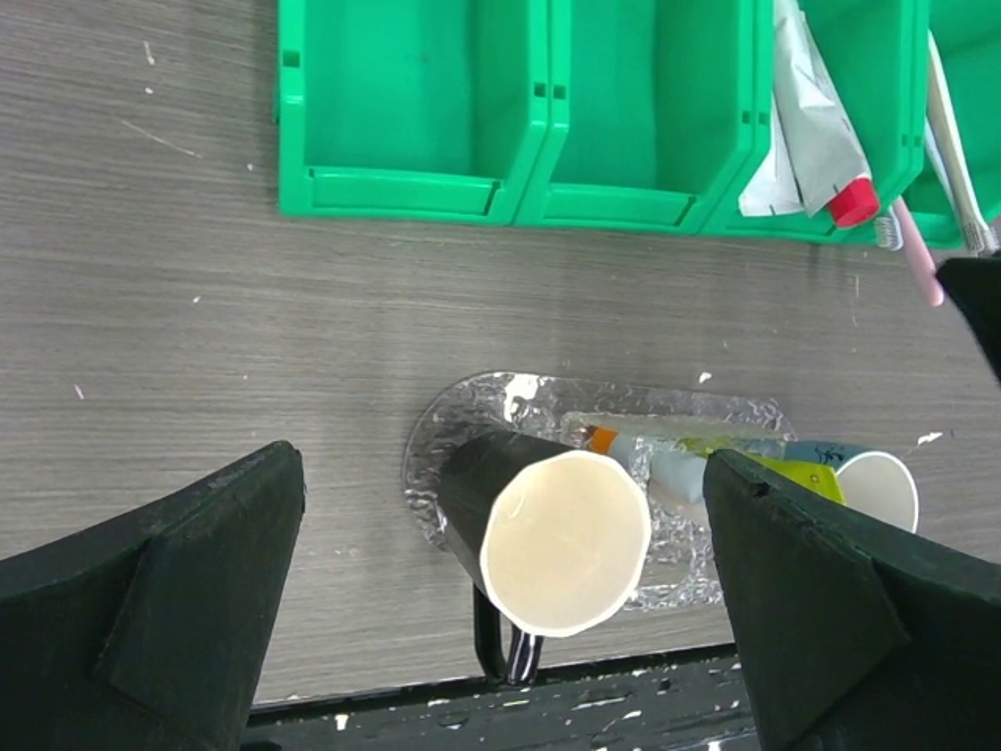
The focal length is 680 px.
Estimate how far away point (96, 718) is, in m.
0.076
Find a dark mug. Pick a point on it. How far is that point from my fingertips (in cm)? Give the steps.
Where the fingertips would meet: at (501, 461), depth ≈ 14.9 cm
Dark mug: at (543, 504), depth ≈ 29.8 cm
Ahead = object depth − fingertip depth = 29.8 − 14.9 = 14.9 cm
Right of the fingertips ≈ 1.6 cm
Down from the fingertips ≈ 3.7 cm
Distance = √(ahead² + right² + down²) = √(14.9² + 1.6² + 3.7²) = 15.4 cm
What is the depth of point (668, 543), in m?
0.355
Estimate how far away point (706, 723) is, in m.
0.484
